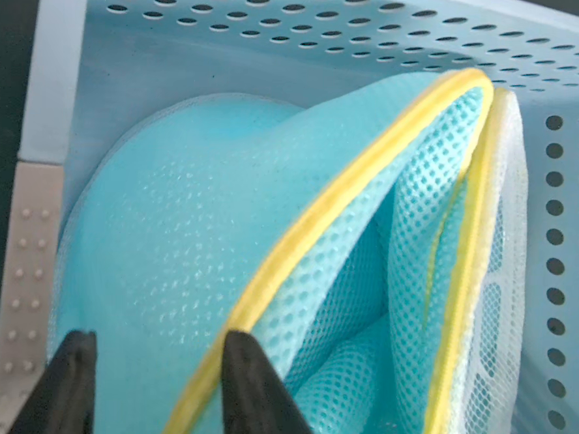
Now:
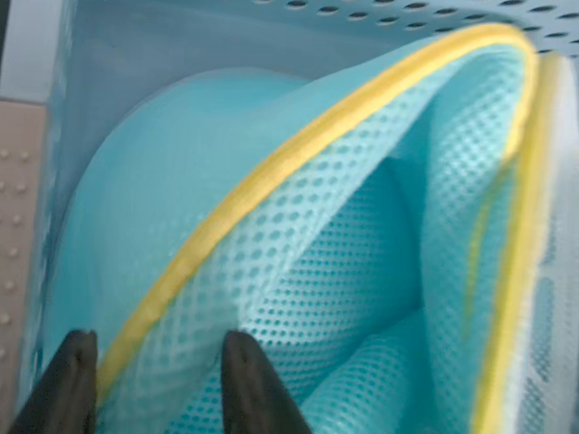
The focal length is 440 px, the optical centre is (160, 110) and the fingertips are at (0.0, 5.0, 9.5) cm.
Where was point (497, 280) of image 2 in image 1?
[447, 295]
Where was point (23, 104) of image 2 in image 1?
[43, 165]
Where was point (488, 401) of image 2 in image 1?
[439, 398]
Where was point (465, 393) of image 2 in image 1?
[422, 391]
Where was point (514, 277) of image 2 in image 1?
[462, 292]
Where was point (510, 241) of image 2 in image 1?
[459, 261]
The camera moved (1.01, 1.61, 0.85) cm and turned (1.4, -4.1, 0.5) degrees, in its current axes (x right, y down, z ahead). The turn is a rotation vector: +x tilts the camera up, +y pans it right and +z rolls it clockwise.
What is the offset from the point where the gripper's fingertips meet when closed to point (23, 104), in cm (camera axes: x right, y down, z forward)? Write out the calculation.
In image 1: (43, 165)
Lens distortion: small
With the camera's turn undone = (43, 165) rotated by (-1.4, 4.1, -0.5) degrees = (76, 176)
Shift in y = 176 - 104 = 72 px
Pixels from centre = 176 - 110 = 66 px
Depth = (focal length · move down - pixels from centre · move ahead) / shift = (440 · 1.61 - 66 · 0.85) / 72 = (708.4 - 56.1) / 72 = 652.3 / 72 = 9.1 cm
Right of the camera = (x - centre x) · depth / focal length = (23 - 160) · 9.1 / 440 = -2.8 cm
Down from the camera = (y - centre y) · depth / focal length = (104 - 110) · 9.1 / 440 = -0.1 cm
Offset = (right, down, depth) - fingertips = (-2.8, -0.1, 9.1) - (0.0, 5.0, 9.5) = (-2.8, -5.1, -0.4) cm
Between the fingers? no
